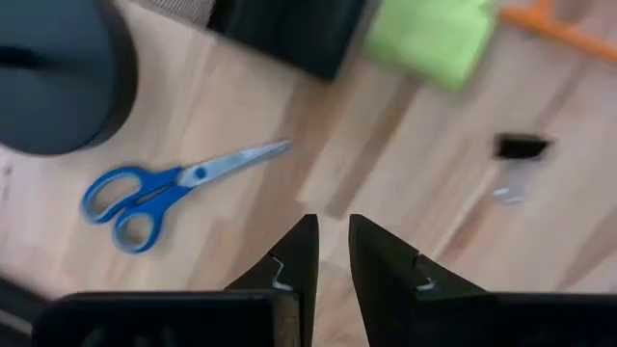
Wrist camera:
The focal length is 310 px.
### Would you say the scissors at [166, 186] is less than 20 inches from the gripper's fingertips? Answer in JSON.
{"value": true}

